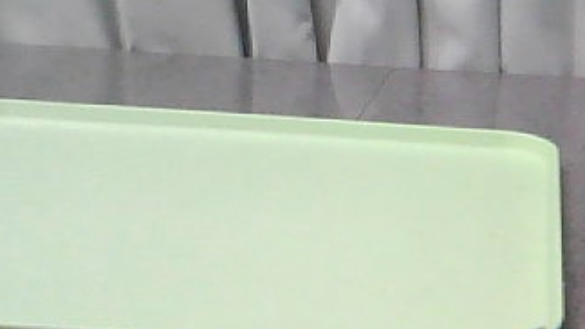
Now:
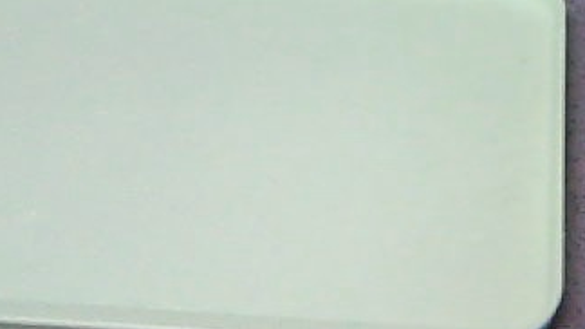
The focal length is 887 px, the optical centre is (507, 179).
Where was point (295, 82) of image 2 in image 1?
[304, 196]
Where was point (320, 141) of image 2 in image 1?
[325, 233]
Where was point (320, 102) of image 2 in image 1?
[327, 208]
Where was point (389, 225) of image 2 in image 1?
[389, 287]
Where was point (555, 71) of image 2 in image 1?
[550, 193]
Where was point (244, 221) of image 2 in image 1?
[247, 280]
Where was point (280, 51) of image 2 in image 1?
[292, 178]
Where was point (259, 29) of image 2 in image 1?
[273, 165]
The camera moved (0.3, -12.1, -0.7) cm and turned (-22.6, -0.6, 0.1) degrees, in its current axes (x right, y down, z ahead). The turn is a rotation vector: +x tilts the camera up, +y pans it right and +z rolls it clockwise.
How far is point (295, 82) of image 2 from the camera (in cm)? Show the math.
In image 1: (304, 196)
Lens distortion: small
Without the rotation = (304, 196) rotated by (22.6, 0.6, -0.1) degrees = (299, -170)
Parallax in y = -170 - 82 = -252 px
Pixels from centre = -170 - 179 = -349 px
Depth = (focal length * move down - pixels from centre * move ahead) / parallax = (887 * (-12.1) - (-349) * (-0.7)) / (-252) = (-10732.7 - 244.3) / (-252) = -10977 / (-252) = 43.6 cm
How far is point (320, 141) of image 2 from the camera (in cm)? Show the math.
In image 1: (325, 233)
Lens distortion: small
Without the rotation = (325, 233) rotated by (22.6, 0.6, -0.1) degrees = (325, -128)
Parallax in y = -128 - 141 = -269 px
Pixels from centre = -128 - 179 = -307 px
Depth = (focal length * move down - pixels from centre * move ahead) / parallax = (887 * (-12.1) - (-307) * (-0.7)) / (-269) = (-10732.7 - 214.9) / (-269) = -10947.6 / (-269) = 40.7 cm
